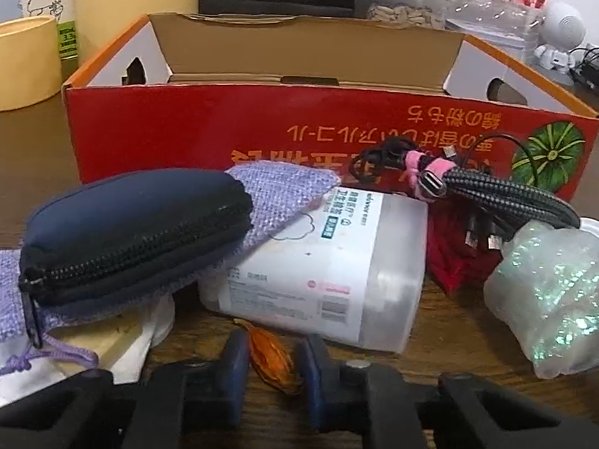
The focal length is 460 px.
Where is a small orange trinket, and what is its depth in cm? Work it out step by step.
Pixel: (271, 355)
Edge pixels: (257, 326), (286, 394)
Apparent size = √((286 − 257)² + (394 − 326)²) = 74 px
Actual size ≈ 2.8 cm
Depth = focal length × actual size / apparent size = 460 × 2.8 / 74 = 17.4 cm
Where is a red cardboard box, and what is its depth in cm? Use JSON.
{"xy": [329, 142], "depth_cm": 24.2}
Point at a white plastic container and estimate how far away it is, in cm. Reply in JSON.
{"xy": [317, 276], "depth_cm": 15.7}
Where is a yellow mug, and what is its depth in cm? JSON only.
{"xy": [5, 65], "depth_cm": 35.0}
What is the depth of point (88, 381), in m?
0.090
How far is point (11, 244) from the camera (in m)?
0.220
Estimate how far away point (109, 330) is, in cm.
14.3
